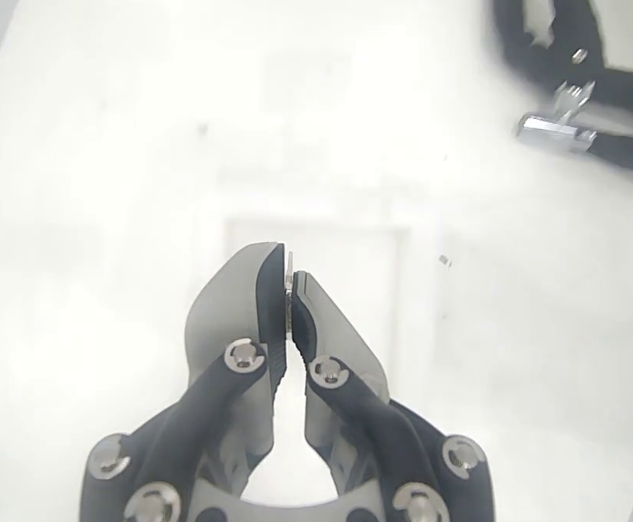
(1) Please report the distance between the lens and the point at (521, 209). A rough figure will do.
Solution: 29 cm.
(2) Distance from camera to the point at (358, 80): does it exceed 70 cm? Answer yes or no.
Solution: No.
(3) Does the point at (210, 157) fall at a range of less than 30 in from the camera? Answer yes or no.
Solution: Yes.
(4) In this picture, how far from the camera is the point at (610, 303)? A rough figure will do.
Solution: 29 cm.
